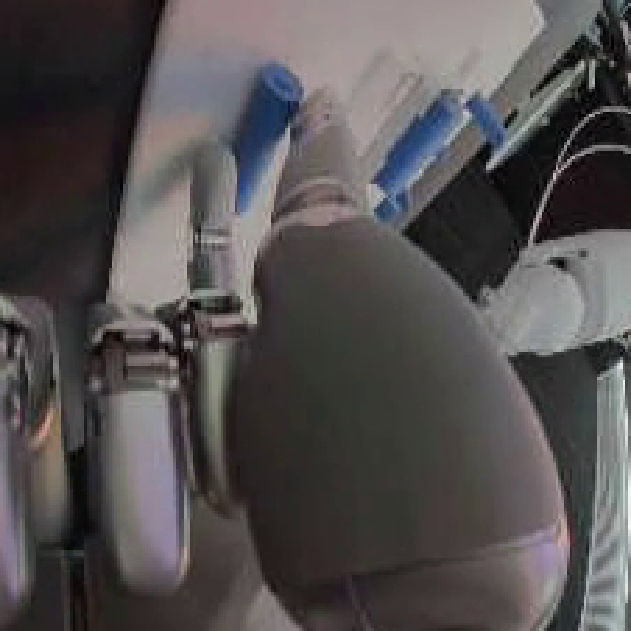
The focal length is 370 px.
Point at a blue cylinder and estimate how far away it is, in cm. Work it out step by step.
Location: (425, 135)
Edges: (379, 188), (458, 101)
Size in pixels = sqrt((458 - 379)^2 + (188 - 101)^2) = 118 px
Physical size: about 6.0 cm
Depth = focal length * physical size / size in pixels = 370 * 6.0 / 118 = 18.8 cm
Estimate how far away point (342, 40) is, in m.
0.126
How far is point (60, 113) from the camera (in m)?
0.079
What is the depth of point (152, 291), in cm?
17.9
